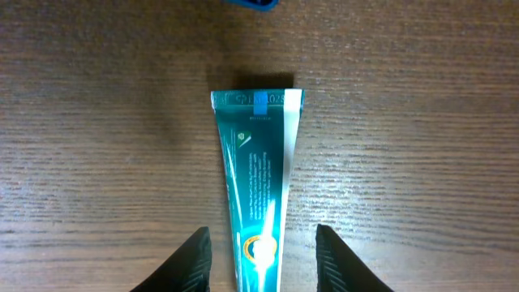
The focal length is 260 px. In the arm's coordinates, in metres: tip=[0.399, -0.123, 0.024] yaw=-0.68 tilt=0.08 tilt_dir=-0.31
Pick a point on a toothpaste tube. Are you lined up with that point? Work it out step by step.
Toothpaste tube: pixel (258, 113)
Spot straight below the gripper: (253, 208)
Gap right in the picture ~ 0.002 m
Gap up in the picture ~ 0.042 m
Picture right, in the arm's axes = (cos(yaw), sin(yaw)) = (cos(-0.68), sin(-0.68)) = (0.778, -0.629)
Picture up, in the arm's axes = (-sin(yaw), cos(yaw)) = (0.629, 0.778)
Move = gap right * picture right + gap up * picture up = 0.002 * (0.778, -0.629) + 0.042 * (0.629, 0.778) = (0.028, 0.031) m
New position = tip + move = (0.399, -0.123) + (0.028, 0.031) = (0.427, -0.092) m
Distance to move = sqrt(0.028**2 + 0.031**2) = 0.042 m
Lined up (within 0.02 m)? 0.042 >= 0.02, so no
